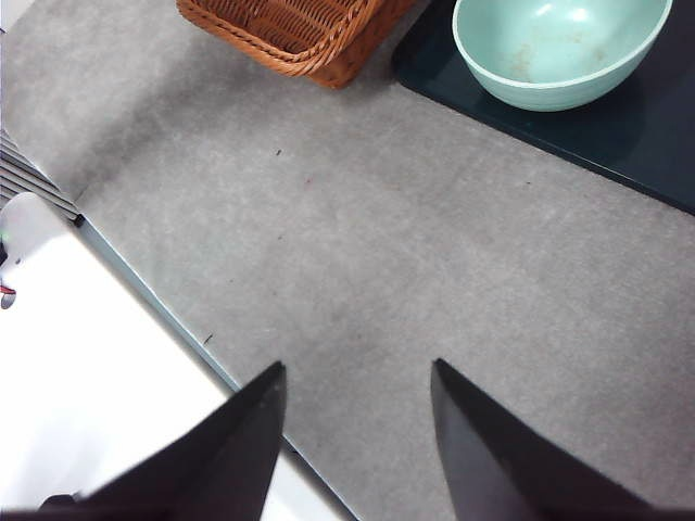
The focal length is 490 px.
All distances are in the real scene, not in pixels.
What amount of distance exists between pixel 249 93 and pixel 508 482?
1.387 ft

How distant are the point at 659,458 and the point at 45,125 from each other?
61.3cm

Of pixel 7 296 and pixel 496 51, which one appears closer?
pixel 496 51

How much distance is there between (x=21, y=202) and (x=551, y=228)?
50.2cm

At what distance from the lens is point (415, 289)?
1.048ft

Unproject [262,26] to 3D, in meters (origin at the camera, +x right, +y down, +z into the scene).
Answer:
(-0.085, -0.211, 0.446)

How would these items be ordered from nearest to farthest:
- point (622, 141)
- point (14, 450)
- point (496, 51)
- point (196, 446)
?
1. point (196, 446)
2. point (622, 141)
3. point (496, 51)
4. point (14, 450)

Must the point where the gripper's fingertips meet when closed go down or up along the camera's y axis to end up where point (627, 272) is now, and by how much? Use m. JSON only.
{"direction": "up", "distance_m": 0.022}

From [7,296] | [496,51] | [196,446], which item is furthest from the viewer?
[7,296]

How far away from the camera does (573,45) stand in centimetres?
33.6

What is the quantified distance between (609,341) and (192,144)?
1.190ft

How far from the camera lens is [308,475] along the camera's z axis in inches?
11.98

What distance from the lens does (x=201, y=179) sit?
421mm

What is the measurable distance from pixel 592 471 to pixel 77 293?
0.447 metres

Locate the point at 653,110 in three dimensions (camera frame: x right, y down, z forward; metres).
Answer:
(0.183, -0.092, 0.303)

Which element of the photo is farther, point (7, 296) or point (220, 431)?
point (7, 296)

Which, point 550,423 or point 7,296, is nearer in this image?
point 550,423

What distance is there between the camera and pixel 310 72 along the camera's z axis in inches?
13.45

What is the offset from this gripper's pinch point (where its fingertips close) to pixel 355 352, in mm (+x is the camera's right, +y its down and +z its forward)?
(-1, 31, 196)

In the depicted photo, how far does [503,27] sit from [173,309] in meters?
0.318

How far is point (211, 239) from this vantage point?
1.293ft

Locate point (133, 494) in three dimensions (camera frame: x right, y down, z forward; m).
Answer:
(-0.032, 0.033, 0.070)

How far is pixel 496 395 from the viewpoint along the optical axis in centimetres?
28.1

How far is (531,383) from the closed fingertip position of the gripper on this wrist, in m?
0.186

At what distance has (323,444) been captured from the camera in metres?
0.305

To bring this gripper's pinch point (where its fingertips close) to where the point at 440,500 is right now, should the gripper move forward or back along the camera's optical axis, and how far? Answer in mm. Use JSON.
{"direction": "forward", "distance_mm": 149}

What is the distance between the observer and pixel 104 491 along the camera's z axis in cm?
7.1
